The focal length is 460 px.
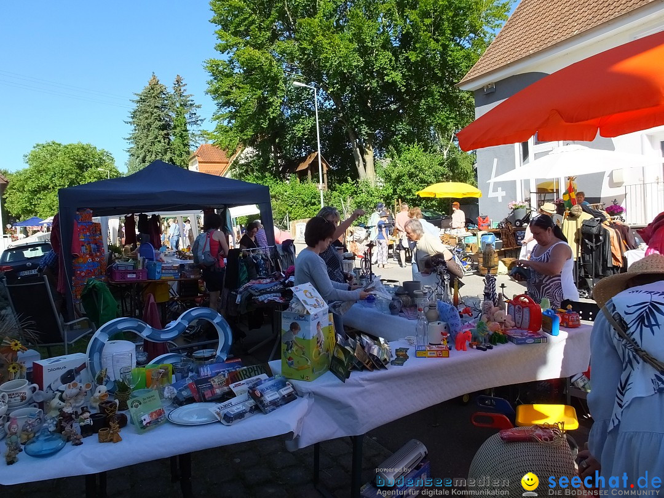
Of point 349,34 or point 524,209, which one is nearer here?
point 524,209

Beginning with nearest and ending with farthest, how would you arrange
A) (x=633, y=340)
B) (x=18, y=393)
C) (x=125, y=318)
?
1. (x=633, y=340)
2. (x=18, y=393)
3. (x=125, y=318)

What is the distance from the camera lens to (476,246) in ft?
37.4

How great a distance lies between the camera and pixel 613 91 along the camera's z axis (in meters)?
2.27

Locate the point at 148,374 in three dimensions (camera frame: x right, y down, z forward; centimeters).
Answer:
(-92, 62, 229)

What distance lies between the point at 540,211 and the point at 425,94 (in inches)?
594

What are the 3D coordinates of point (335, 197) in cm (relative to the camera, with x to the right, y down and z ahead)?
(18, -277, 2448)

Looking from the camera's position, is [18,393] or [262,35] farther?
[262,35]

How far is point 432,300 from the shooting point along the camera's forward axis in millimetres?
3561

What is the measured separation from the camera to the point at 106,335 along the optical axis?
7.65 feet

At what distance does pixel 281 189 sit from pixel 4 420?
24025mm

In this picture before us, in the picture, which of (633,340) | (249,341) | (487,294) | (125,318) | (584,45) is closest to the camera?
(633,340)

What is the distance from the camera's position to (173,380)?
2.42m

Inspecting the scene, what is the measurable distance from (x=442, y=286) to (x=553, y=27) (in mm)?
10251

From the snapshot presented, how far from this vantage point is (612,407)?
158 centimetres

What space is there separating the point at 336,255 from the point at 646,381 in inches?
128

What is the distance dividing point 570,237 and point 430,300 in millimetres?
5752

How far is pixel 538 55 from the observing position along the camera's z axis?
10.9 meters

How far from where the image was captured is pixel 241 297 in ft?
17.2

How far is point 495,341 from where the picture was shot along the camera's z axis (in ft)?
9.76

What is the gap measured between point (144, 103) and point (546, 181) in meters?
35.0

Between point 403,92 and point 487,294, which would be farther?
point 403,92

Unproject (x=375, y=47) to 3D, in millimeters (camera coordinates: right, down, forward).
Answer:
(2082, -9566, 21781)
